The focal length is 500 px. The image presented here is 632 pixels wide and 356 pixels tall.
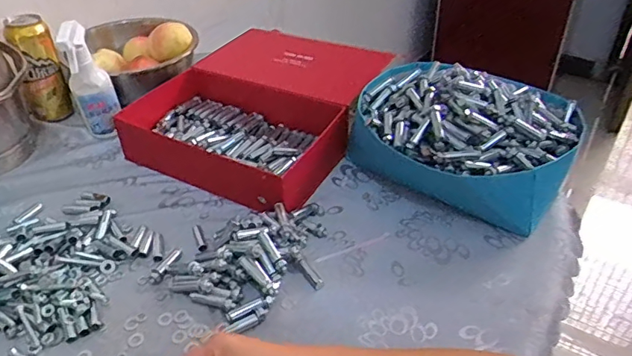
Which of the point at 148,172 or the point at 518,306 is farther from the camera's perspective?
the point at 148,172

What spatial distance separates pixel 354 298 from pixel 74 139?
547 mm

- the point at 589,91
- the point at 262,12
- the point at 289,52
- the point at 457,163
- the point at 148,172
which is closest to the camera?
the point at 457,163

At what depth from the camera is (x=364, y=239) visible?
0.622m

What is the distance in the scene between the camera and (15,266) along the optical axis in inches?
22.51

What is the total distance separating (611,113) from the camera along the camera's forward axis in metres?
2.503

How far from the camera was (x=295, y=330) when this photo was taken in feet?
1.713

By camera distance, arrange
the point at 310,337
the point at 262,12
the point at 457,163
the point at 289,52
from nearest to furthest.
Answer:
the point at 310,337 → the point at 457,163 → the point at 289,52 → the point at 262,12

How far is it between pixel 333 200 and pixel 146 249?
0.820 ft

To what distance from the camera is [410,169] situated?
0.638 meters

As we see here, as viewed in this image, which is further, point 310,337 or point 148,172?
point 148,172

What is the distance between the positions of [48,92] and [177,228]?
38.1 cm

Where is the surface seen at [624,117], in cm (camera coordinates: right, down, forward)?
(155.1, -30.4, 249.8)

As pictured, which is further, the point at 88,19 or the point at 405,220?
the point at 88,19

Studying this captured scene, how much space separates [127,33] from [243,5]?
604mm

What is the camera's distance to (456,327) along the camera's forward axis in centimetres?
52.2

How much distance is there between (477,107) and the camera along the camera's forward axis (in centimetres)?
62.8

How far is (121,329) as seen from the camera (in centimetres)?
52.7

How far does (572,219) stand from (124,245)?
0.575 m

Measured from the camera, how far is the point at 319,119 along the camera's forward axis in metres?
0.776

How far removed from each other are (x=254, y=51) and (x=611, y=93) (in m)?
2.209

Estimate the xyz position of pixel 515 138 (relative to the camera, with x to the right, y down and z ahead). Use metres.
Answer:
(0.245, -0.049, 0.610)

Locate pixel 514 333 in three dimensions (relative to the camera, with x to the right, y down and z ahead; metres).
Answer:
(0.206, 0.161, 0.516)
